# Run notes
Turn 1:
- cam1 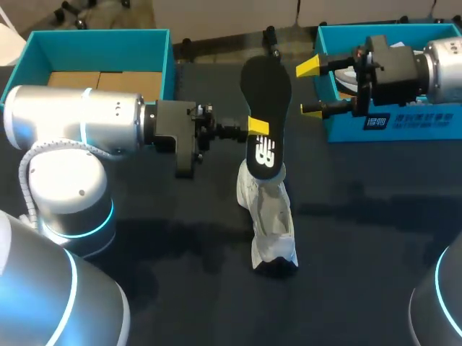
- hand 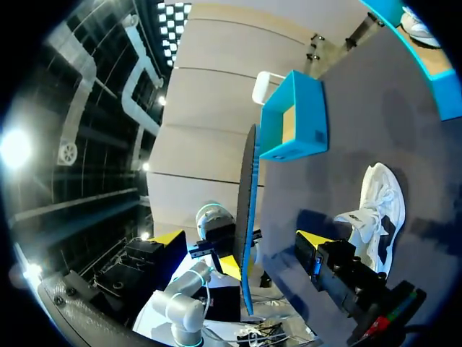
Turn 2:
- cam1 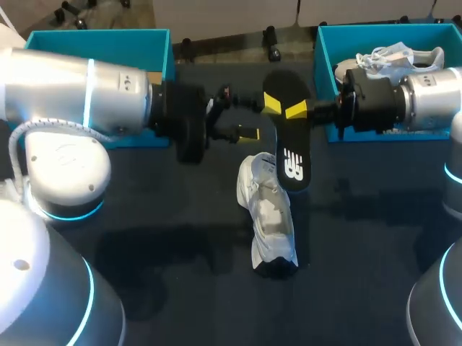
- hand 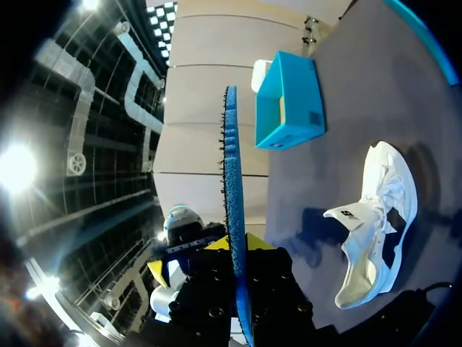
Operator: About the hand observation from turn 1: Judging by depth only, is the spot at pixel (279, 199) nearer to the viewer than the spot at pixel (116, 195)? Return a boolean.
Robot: True
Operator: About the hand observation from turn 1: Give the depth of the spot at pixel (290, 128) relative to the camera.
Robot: The picture puts the spot at pixel (290, 128) at a depth of 0.73 meters.
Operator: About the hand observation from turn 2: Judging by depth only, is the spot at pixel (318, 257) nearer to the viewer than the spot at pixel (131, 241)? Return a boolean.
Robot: True
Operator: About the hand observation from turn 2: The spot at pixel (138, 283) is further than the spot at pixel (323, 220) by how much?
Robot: The depth offset of the spot at pixel (138, 283) relative to the spot at pixel (323, 220) is 3.61 meters.
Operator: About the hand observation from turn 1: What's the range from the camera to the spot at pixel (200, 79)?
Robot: From where the picture was taken, the spot at pixel (200, 79) is about 1.62 meters away.
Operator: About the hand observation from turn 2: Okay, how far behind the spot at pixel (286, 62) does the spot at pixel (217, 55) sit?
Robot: From the viewpoint, the spot at pixel (217, 55) is farther than the spot at pixel (286, 62) by approximately 1.08 meters.
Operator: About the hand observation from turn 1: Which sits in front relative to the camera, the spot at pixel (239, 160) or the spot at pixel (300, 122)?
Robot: When the spot at pixel (239, 160) and the spot at pixel (300, 122) are compared by distance to the camera, the closer is the spot at pixel (300, 122).
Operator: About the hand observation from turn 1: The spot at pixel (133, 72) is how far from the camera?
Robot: The camera sees the spot at pixel (133, 72) at a depth of 3.01 meters.
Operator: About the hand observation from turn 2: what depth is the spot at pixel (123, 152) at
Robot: Measured from the camera, the spot at pixel (123, 152) is 3.91 meters away.
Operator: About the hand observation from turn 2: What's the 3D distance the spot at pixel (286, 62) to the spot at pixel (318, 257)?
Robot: The segment joining the spot at pixel (286, 62) and the spot at pixel (318, 257) has a length of 0.64 meters.
